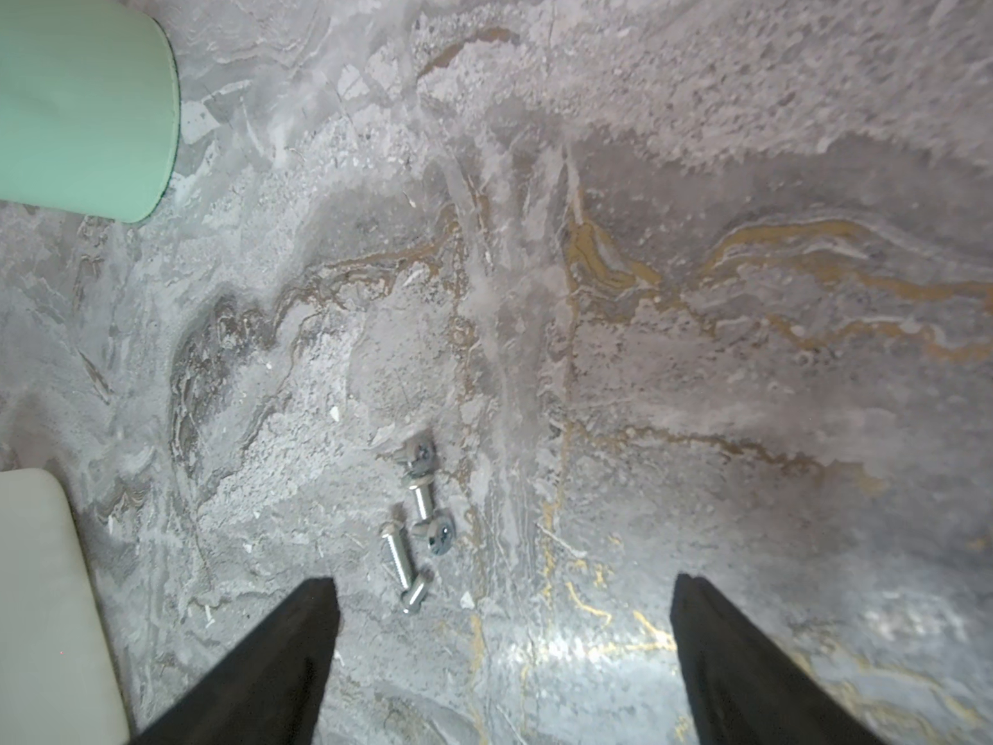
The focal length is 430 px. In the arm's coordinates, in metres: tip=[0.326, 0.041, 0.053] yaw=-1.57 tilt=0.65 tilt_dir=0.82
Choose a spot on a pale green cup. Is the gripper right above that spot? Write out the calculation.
Pale green cup: pixel (51, 94)
Where the gripper would land: (578, 525)
Gap right in the picture ≈ -0.221 m
Gap up in the picture ≈ 0.149 m
Picture right, in the arm's axes = (cos(yaw), sin(yaw)) = (cos(-1.57), sin(-1.57)) = (0.001, -1.000)
Picture up, in the arm's axes = (-sin(yaw), cos(yaw)) = (1.000, 0.001)
Move = gap right * picture right + gap up * picture up = -0.221 * (0.001, -1.000) + 0.149 * (1.000, 0.001) = (0.149, 0.221) m
Target = tip + move = (0.326, 0.041) + (0.149, 0.221) = (0.475, 0.262) m
Distance to move = sqrt(0.149^2 + 0.221^2) = 0.267 m
Lined up (within 0.02 m)? 0.267 >= 0.02, so no
